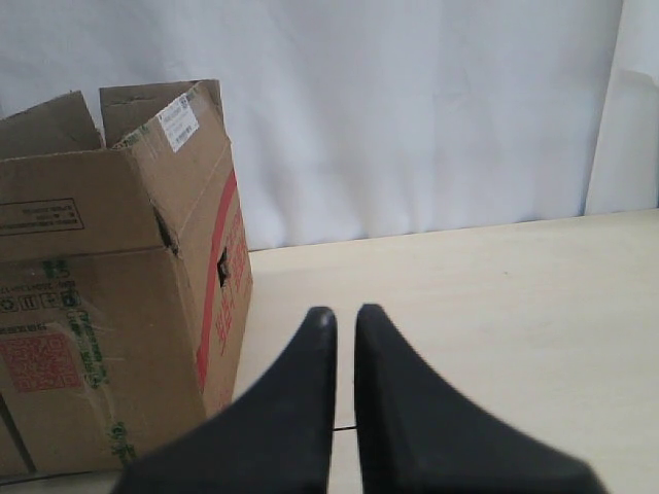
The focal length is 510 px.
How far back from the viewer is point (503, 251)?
2.022 ft

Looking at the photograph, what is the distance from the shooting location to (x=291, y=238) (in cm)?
70.2

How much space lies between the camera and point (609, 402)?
1.232 ft

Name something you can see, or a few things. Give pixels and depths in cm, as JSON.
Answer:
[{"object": "tall box", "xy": [113, 308], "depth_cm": 32.0}]

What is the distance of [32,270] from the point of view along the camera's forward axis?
1.022 ft

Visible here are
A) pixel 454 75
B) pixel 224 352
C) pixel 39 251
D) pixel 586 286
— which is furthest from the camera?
pixel 454 75

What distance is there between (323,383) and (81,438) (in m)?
0.35

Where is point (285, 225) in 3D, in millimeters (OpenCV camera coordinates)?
(-58, -1, 694)

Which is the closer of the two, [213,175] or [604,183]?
[213,175]

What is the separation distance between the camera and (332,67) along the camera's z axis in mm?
609

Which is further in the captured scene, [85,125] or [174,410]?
[85,125]

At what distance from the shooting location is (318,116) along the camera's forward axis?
63.5cm

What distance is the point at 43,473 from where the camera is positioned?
37.4 centimetres

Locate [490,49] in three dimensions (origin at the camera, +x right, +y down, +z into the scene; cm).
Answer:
(19.1, -20.8, 60.1)

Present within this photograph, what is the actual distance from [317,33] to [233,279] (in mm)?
305

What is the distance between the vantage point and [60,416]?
1.156ft

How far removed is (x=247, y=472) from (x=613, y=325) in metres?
0.49

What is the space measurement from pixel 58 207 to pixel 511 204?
55.9cm
